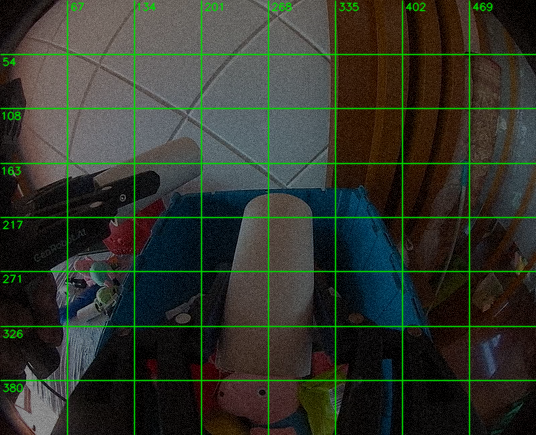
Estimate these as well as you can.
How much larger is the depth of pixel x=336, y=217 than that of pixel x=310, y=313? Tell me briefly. Roughly 35.2 centimetres.
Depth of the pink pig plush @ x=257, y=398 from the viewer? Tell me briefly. 17.6 centimetres, roughly.
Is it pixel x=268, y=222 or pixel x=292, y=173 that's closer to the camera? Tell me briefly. That's pixel x=268, y=222.
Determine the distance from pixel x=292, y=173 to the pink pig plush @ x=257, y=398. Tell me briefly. 66.6 centimetres or so.
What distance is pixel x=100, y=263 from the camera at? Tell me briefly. About 53.2 centimetres from the camera.
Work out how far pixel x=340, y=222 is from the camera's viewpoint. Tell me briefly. Roughly 44.9 centimetres from the viewpoint.
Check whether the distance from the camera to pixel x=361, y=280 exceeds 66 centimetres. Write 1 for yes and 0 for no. 0
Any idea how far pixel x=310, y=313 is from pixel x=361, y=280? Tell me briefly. I'd say 30.6 centimetres.
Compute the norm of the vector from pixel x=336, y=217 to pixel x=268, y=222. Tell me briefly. Best guess: 36.4 centimetres.
